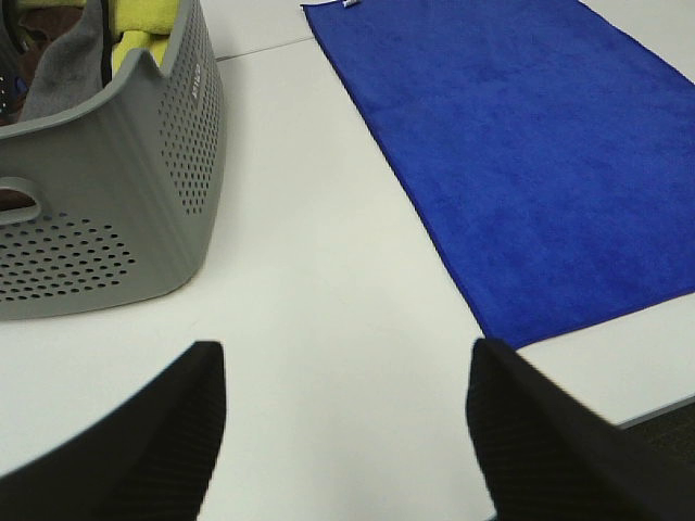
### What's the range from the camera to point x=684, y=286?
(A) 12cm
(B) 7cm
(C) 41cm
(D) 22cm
(C) 41cm

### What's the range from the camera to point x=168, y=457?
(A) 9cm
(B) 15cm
(A) 9cm

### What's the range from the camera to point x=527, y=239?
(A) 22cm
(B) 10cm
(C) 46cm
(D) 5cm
(C) 46cm

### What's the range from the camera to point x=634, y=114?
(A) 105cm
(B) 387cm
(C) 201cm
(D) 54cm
(D) 54cm

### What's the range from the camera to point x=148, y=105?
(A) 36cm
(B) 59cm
(A) 36cm

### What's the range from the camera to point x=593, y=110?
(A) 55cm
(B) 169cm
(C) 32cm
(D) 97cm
(A) 55cm

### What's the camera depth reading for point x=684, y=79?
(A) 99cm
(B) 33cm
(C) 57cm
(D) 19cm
(C) 57cm

